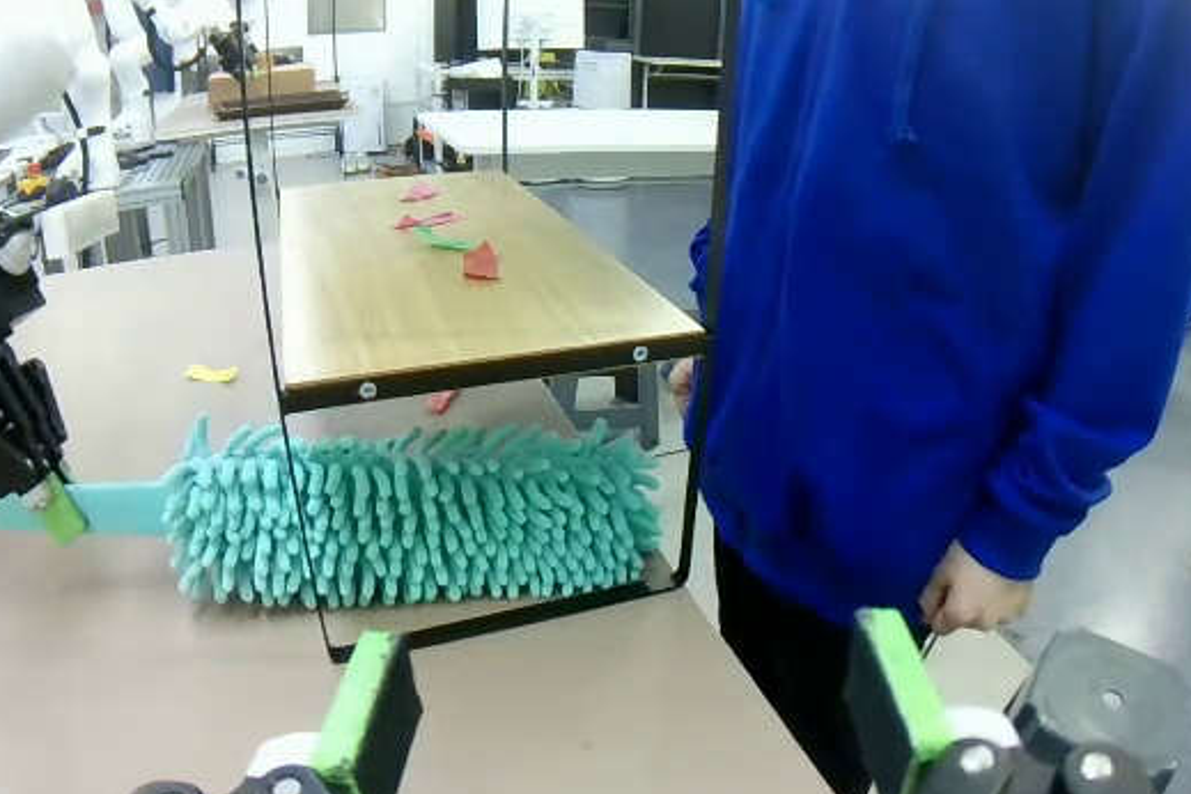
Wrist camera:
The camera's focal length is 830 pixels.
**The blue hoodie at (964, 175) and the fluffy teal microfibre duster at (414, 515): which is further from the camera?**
fluffy teal microfibre duster

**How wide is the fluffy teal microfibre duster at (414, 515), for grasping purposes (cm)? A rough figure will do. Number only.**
10

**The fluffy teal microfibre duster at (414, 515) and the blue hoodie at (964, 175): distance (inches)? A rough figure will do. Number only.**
13

